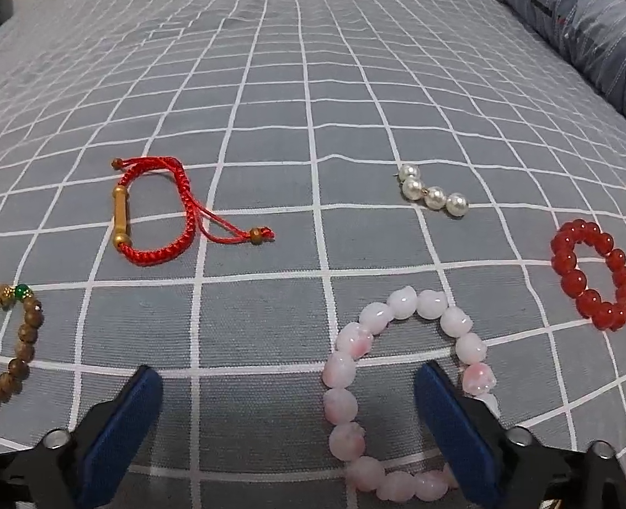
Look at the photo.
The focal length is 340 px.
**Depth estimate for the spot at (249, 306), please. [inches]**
approx. 4.8 inches

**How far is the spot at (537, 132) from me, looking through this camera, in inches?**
approx. 9.5 inches

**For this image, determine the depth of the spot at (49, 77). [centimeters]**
approx. 29.6 centimeters

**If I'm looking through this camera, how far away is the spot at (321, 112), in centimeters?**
approx. 21.4 centimeters

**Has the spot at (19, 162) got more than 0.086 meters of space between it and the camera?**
yes

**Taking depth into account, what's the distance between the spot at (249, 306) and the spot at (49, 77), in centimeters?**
approx. 44.1 centimeters

